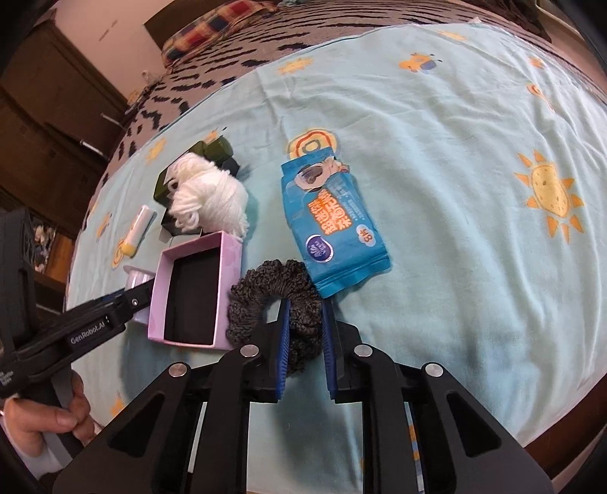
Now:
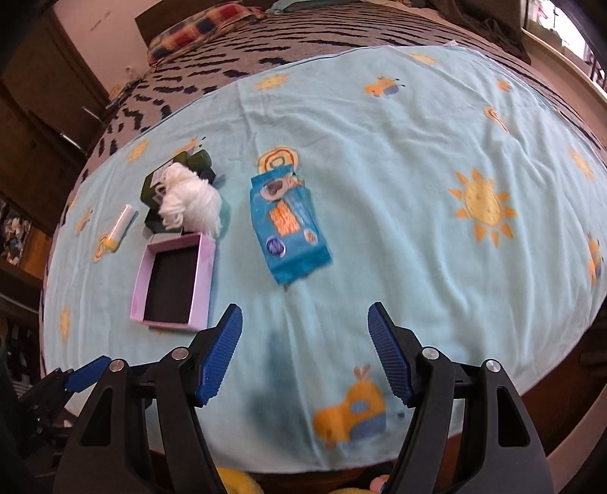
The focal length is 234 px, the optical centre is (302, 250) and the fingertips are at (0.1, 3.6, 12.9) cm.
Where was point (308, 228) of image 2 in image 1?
[361, 224]
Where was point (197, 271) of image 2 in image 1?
[220, 277]
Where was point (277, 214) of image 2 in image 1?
[320, 206]
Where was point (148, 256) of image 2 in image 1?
[165, 263]
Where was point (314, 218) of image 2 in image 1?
[367, 211]
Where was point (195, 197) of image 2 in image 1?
[213, 192]
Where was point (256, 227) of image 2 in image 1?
[292, 223]
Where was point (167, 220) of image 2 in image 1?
[180, 221]
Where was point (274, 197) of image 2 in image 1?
[313, 185]
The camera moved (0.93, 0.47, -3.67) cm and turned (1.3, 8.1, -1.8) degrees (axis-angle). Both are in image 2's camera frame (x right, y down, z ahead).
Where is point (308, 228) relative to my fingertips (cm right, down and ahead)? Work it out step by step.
Same point in image 1: (361, 224)
Lens distortion: too large to triangulate
Estimated depth ≈ 15.4 cm
Right of the camera = (x - centre x) * depth / focal length = (308 - 302) * 15.4 / 234 = 0.4 cm
Down from the camera = (y - centre y) * depth / focal length = (228 - 250) * 15.4 / 234 = -1.4 cm
Offset = (right, down, depth) - fingertips = (0.4, -1.4, 15.4) - (0.1, 3.6, 12.9) = (0.3, -5.0, 2.5) cm
Is that point where the fingertips would close? no
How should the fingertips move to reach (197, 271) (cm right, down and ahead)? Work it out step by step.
Same point in image 1: (220, 277)
Lens distortion: too large to triangulate
Estimated depth ≈ 16.3 cm
Right of the camera ≈ -7.9 cm
Down from the camera ≈ 1.6 cm
Offset = (right, down, depth) - fingertips = (-7.9, 1.6, 16.3) - (0.1, 3.6, 12.9) = (-8.0, -2.0, 3.4) cm
Is that point where the fingertips would close? no
